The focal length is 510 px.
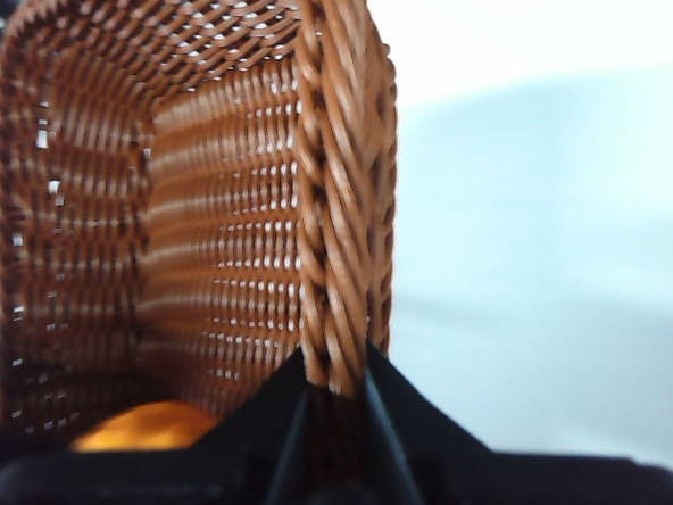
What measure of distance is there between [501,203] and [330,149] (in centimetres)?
24.2

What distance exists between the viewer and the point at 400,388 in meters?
0.101

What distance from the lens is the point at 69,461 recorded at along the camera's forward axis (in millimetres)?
57

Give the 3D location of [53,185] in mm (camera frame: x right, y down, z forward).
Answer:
(-130, -31, 237)

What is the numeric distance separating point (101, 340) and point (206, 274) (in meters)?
0.065

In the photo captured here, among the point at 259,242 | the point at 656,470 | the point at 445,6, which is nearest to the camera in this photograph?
the point at 656,470

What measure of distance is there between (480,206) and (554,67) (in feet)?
0.344

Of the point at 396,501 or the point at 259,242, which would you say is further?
the point at 259,242

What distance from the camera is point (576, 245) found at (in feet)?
0.957

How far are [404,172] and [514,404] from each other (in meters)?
0.176

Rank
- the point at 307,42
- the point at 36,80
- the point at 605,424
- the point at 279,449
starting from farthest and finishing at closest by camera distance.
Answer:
the point at 605,424
the point at 36,80
the point at 307,42
the point at 279,449

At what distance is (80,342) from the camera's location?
0.239 m

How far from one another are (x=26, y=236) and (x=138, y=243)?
1.93 inches

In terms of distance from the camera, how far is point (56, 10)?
0.208 metres

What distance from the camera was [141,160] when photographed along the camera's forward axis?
262mm

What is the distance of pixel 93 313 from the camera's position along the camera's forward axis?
9.63 inches

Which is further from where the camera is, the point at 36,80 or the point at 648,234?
the point at 648,234

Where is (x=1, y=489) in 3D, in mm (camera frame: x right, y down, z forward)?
(-35, 25, 53)

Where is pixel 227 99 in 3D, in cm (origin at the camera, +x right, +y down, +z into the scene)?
(-4.8, -6.8, 22.8)

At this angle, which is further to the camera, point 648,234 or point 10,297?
point 648,234

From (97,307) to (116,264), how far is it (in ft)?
0.074

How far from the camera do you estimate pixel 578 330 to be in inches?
10.87

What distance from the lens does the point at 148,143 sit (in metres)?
0.262
